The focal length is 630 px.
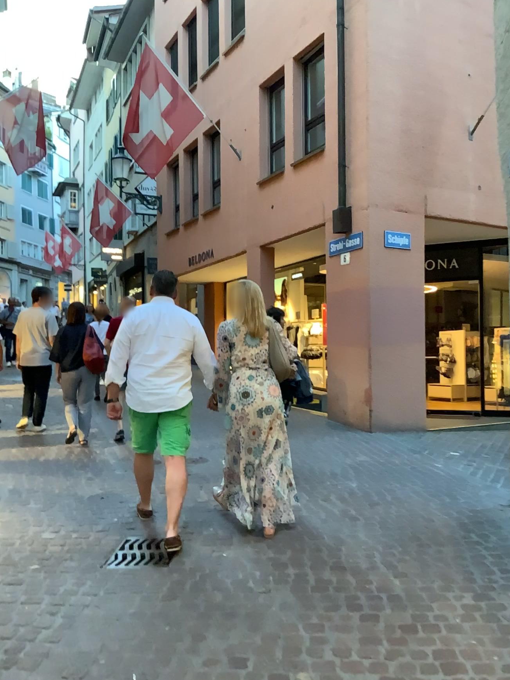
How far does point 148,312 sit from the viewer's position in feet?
13.3

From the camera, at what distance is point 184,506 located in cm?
468

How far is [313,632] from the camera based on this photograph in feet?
8.95

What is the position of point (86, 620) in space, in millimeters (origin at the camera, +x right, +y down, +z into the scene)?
(-780, 1303, 2911)

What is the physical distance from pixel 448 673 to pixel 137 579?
169 centimetres

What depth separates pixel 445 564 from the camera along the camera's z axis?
3440mm

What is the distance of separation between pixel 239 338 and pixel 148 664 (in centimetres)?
214

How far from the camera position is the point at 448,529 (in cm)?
402

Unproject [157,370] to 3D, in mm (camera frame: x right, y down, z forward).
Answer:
(-618, 195, 3977)

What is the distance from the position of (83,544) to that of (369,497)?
6.92 feet

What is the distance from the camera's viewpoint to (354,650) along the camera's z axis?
257cm

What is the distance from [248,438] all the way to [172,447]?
505mm

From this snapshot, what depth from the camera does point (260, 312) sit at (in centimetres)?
422

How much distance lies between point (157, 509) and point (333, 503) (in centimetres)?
136

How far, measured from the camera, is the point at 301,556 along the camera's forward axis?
3643 mm

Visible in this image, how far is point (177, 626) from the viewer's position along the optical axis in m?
2.82

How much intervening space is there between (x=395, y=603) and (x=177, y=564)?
1248 mm

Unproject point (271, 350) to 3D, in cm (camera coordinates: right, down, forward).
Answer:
(11, 7, 417)
